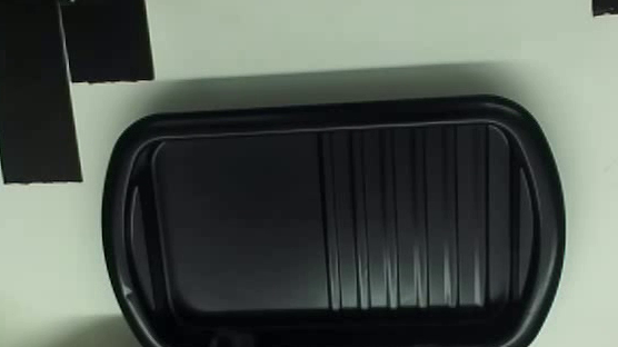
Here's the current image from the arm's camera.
Q1. Let me check the distance from the spot at [46, 22] to the spot at [247, 77]. (Unit: m) Reply in plain English.
A1. I get 0.118 m.

Q2. How far away does the spot at [247, 77] sit from the point where this was shot (m)? Reply in plain English.
A2. Somewhere near 0.467 m.

Q3. What is the distance between the spot at [406, 343] and the spot at [212, 75], measured point to point (m)? Reply in plain English.
A3. Around 0.189 m.

Q4. Determine whether the spot at [530, 330] is located at a distance greater than 0.3 m from the camera.
A4. Yes

